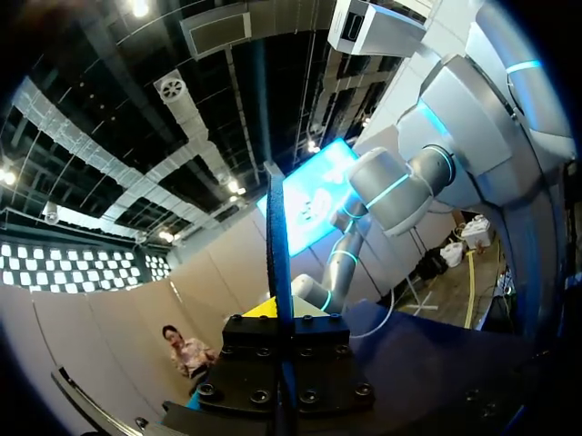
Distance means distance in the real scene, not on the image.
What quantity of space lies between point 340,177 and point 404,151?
3.654 ft

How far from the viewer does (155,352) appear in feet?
4.564

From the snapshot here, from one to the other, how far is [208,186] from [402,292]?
22.654ft

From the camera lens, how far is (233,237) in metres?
2.341

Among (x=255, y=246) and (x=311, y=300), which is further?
(x=255, y=246)

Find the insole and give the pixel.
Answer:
(278, 246)

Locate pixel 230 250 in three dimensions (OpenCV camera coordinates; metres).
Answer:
(-0.741, 0.348, 2.334)

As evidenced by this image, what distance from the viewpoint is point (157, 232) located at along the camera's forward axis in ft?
22.386

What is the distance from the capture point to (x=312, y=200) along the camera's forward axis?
1697mm

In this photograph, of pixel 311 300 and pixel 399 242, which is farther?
pixel 399 242

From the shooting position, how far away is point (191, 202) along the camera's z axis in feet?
21.513

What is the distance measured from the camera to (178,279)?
237.7cm

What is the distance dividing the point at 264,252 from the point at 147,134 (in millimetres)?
4443

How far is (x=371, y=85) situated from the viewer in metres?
5.406

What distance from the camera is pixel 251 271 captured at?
228.8cm

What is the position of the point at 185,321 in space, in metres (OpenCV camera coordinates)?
(-1.453, 1.387, 2.167)

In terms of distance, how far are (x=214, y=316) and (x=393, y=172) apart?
2.697 meters
